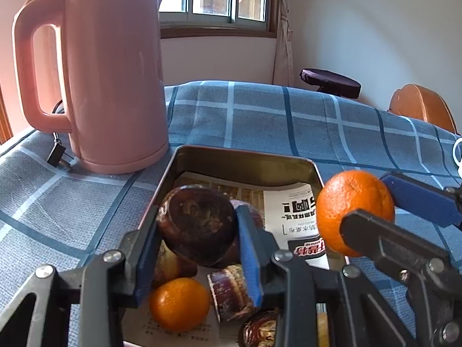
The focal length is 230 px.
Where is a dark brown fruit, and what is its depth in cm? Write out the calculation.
Position in the image: (197, 224)
Opposite edges: (196, 184), (198, 265)
Apparent size = sqrt((198 - 196)^2 + (265 - 184)^2) = 81 px
Physical size ≈ 3.9 cm
Depth = focal length * physical size / apparent size = 230 * 3.9 / 81 = 11.1 cm
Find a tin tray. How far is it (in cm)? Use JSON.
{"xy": [314, 174], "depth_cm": 22.1}
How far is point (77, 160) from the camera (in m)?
0.296
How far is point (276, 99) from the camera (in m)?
0.397
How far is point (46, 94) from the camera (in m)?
0.771
